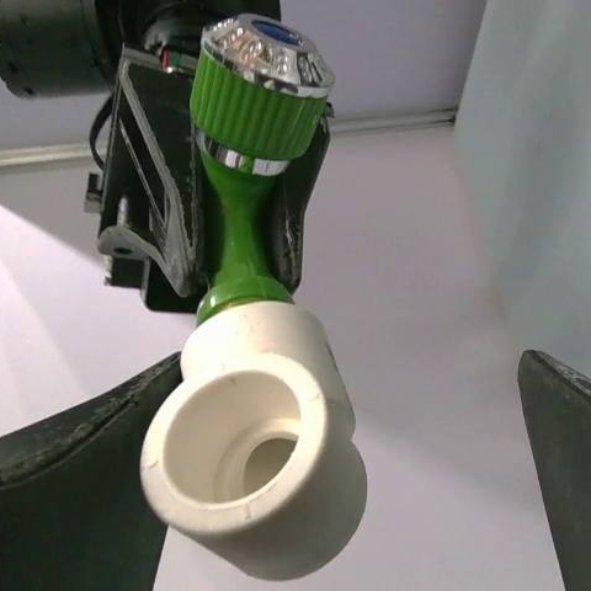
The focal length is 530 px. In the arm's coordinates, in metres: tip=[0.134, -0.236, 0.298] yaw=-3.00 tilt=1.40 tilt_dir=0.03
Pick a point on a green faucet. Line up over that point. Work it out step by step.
Green faucet: at (240, 234)
Spot straight below the gripper: right of the picture
Offset right in the picture ≈ -0.033 m
Offset up in the picture ≈ 0.024 m
Picture right, in the arm's axes = (cos(yaw), sin(yaw)) = (cos(-3.00), sin(-3.00)) = (-0.990, -0.141)
Picture up, in the arm's axes = (-sin(yaw), cos(yaw)) = (0.141, -0.990)
Move = offset right * picture right + offset up * picture up = -0.033 * (-0.990, -0.141) + 0.024 * (0.141, -0.990) = (0.036, -0.019) m
Goal = tip + move = (0.134, -0.236) + (0.036, -0.019) = (0.170, -0.255) m
Length of the move = sqrt(0.036^2 + (-0.019)^2) = 0.041 m
Lined up before the move (within 0.02 m)? 0.041 >= 0.02, so no
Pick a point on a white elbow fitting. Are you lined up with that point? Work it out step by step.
White elbow fitting: at (256, 456)
Spot straight below the gripper: right of the picture
Offset right in the picture ≈ 0.039 m, after correcting for the viewing angle (in raw pixels, the point is left of the landing spot)
Offset up in the picture ≈ 0.024 m
Picture right, in the arm's axes = (cos(yaw), sin(yaw)) = (cos(-3.00), sin(-3.00)) = (-0.990, -0.141)
Picture up, in the arm's axes = (-sin(yaw), cos(yaw)) = (0.141, -0.990)
Move = offset right * picture right + offset up * picture up = 0.039 * (-0.990, -0.141) + 0.024 * (0.141, -0.990) = (-0.035, -0.029) m
Goal = tip + move = (0.134, -0.236) + (-0.035, -0.029) = (0.099, -0.265) m
Length of the move = sqrt((-0.035)^2 + (-0.029)^2) = 0.045 m
Lined up (within 0.02 m)? 0.045 >= 0.02, so no
